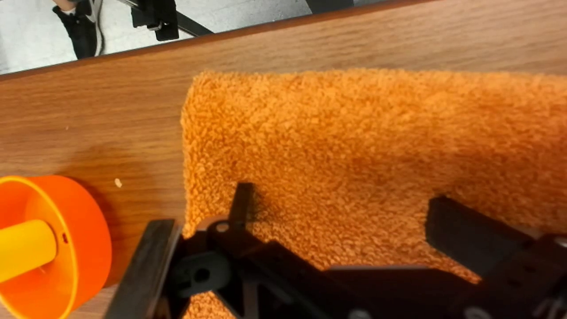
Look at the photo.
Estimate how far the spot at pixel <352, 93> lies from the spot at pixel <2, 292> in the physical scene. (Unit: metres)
Looks like 0.231 m.
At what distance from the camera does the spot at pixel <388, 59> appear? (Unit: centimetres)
Roughly 15.0 cm.
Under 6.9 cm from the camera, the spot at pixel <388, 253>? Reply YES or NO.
NO
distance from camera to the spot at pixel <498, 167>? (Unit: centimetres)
The camera is 13.8 cm from the spot at pixel <498, 167>.
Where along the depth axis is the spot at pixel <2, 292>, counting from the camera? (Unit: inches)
Its depth is about 7.6 in.
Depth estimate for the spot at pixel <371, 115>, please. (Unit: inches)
5.7 in from the camera.
